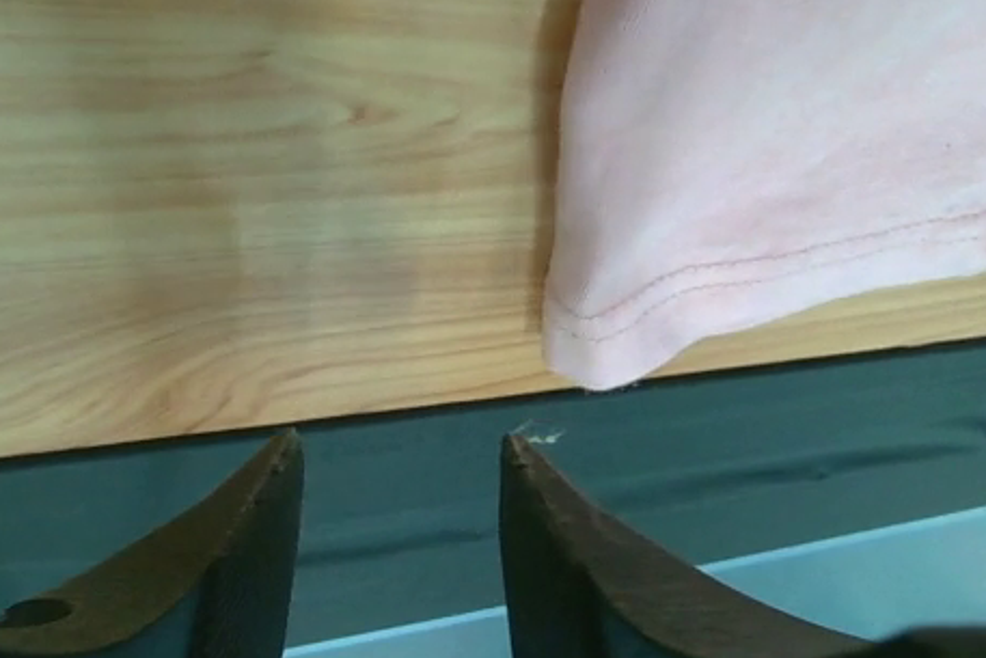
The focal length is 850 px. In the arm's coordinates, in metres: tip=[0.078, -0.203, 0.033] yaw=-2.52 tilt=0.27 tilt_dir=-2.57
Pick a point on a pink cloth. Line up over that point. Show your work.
Pink cloth: at (825, 89)
Where the gripper would land: (361, 332)
Offset right in the image ≈ 0.085 m
Offset up in the image ≈ 0.042 m
Image right, in the arm's axes = (cos(yaw), sin(yaw)) = (cos(-2.52), sin(-2.52)) = (-0.813, -0.582)
Image up, in the arm's axes = (-sin(yaw), cos(yaw)) = (0.582, -0.813)
Move = offset right · image right + offset up · image up = 0.085 · (-0.813, -0.582) + 0.042 · (0.582, -0.813) = (-0.045, -0.084) m
Target = tip + move = (0.078, -0.203) + (-0.045, -0.084) = (0.033, -0.287) m
Distance to move = √((-0.045)² + (-0.084)²) = 0.095 m
Lined up before moving (within 0.02 m)? 0.095 ≥ 0.02, so no
